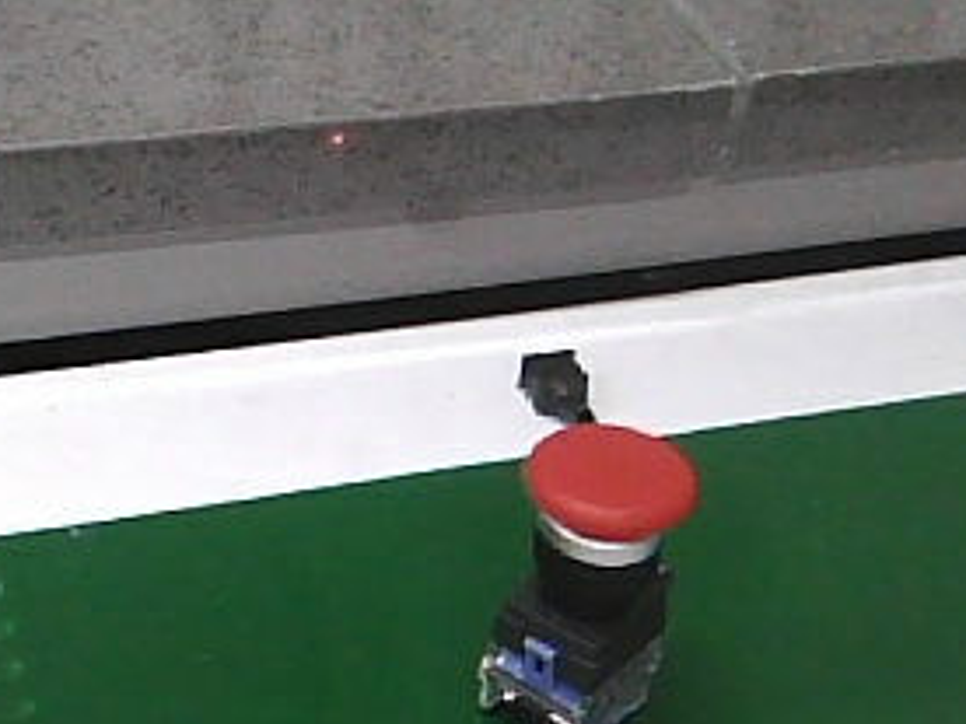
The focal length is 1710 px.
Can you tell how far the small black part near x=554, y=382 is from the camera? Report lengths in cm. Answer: 65.0 centimetres
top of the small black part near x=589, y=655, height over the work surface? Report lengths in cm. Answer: 11.8 centimetres
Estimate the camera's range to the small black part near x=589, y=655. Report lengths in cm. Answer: 38.7 centimetres
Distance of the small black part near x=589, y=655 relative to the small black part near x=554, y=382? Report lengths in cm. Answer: 28.2 centimetres
